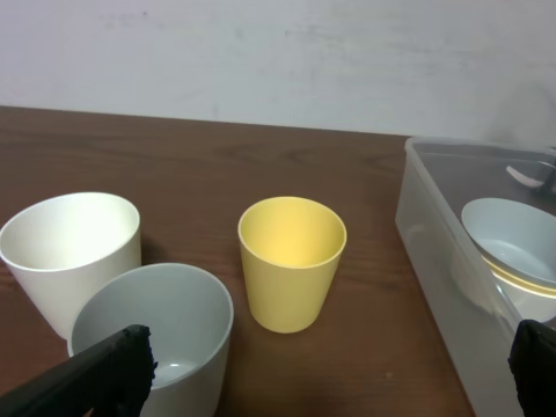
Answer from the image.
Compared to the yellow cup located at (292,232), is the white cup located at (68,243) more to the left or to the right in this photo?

left

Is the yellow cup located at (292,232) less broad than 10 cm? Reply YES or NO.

YES

